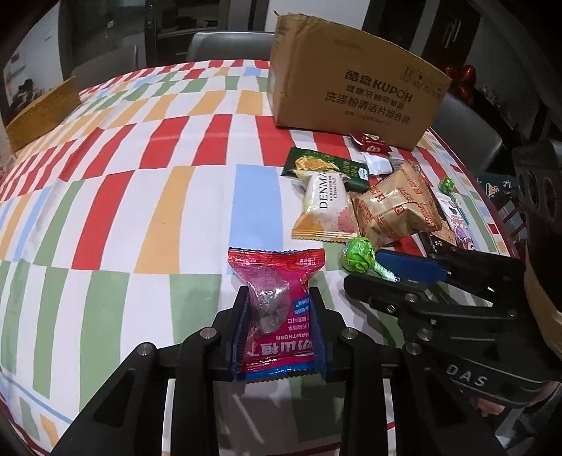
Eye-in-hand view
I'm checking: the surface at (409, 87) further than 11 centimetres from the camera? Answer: Yes
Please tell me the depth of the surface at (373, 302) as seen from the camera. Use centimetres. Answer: 10.6 centimetres
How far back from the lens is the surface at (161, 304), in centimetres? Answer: 11.8 centimetres
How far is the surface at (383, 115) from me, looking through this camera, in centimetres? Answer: 22.6 centimetres
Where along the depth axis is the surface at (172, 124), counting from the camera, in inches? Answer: 9.0 inches
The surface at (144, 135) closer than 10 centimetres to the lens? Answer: No
